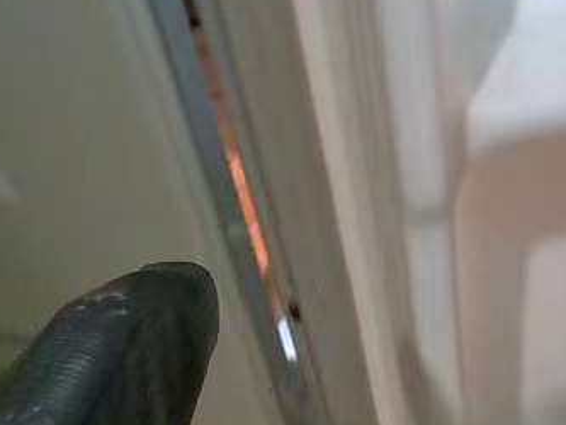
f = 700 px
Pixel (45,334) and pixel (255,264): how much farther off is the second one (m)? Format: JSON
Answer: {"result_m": 0.235}
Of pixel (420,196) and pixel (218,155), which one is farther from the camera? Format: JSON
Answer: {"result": "pixel (218,155)"}
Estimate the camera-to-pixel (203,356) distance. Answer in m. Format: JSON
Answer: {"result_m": 0.097}
